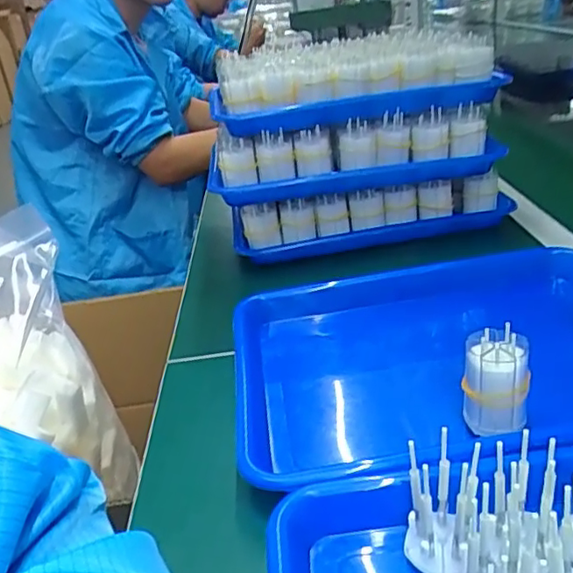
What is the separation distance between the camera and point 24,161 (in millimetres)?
1152

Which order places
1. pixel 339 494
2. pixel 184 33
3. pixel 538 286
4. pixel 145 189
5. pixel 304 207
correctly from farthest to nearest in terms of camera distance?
pixel 184 33 > pixel 145 189 > pixel 304 207 > pixel 538 286 > pixel 339 494

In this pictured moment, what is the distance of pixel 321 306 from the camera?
56.9cm

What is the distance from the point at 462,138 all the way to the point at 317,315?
26.8 cm

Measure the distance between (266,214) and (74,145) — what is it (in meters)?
0.624

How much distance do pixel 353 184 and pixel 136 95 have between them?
559 mm

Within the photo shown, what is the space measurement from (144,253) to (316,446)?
0.847m

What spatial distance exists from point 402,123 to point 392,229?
0.118 m

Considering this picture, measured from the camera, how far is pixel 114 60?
1024 mm

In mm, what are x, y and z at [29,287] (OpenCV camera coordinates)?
(-187, 1, 433)

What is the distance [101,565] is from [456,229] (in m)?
0.558

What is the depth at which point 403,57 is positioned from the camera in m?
0.650

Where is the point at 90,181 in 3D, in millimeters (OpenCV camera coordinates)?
(-378, -202, 1147)

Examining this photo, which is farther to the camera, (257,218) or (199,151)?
(199,151)

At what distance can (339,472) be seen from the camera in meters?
0.351

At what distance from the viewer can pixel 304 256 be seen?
688 millimetres

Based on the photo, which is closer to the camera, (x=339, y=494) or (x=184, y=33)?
(x=339, y=494)

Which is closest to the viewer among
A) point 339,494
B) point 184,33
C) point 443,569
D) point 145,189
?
point 443,569

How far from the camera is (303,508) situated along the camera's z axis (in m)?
0.336

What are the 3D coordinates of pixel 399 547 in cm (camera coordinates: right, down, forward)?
(6.2, 14.5, 33.0)

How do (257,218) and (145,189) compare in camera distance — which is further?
(145,189)

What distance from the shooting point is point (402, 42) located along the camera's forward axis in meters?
0.718

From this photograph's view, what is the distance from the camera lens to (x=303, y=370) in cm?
58.8
